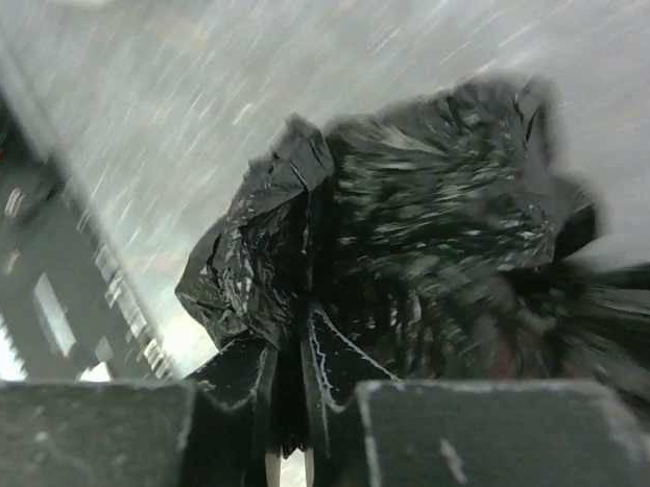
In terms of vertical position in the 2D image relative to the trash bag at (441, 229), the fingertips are further down.
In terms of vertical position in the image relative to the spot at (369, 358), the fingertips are further up.
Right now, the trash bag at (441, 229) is 6.6 cm from the gripper tips.
